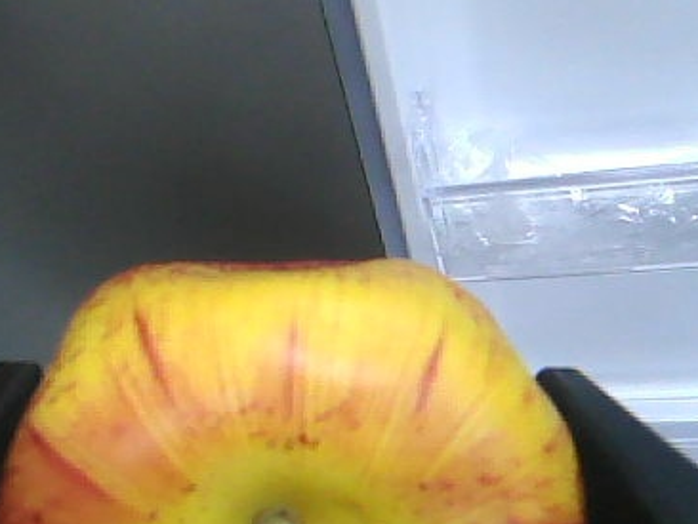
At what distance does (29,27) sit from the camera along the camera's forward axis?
2122mm

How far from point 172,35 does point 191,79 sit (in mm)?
175

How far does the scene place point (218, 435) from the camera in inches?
3.68

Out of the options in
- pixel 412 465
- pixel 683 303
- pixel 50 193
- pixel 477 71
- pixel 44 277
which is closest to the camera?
pixel 412 465

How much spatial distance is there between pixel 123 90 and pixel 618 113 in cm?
150.8

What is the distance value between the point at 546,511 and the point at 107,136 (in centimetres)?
181.0

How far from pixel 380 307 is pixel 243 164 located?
161.2 centimetres

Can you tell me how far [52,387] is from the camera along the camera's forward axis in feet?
0.32

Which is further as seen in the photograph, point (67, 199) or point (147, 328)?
point (67, 199)

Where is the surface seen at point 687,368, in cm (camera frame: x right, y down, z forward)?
(26.0, 8.1, 75.5)

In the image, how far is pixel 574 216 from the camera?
20.25 inches

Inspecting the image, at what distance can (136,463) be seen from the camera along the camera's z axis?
3.64 inches

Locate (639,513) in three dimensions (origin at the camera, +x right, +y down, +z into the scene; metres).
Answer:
(0.026, 0.022, 0.088)

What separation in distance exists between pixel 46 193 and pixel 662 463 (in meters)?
1.76

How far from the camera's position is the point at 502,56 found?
20.44 inches

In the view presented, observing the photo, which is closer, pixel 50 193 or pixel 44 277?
pixel 44 277

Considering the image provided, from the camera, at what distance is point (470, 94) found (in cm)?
54.1

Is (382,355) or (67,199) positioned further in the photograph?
(67,199)

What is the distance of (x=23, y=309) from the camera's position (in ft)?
5.14

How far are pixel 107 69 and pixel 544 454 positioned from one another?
1.98 metres

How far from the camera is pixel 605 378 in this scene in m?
0.77

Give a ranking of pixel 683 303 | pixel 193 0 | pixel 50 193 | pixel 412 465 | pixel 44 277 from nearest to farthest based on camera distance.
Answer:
pixel 412 465
pixel 683 303
pixel 44 277
pixel 50 193
pixel 193 0

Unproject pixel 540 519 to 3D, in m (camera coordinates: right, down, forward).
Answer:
(0.019, 0.025, 0.096)
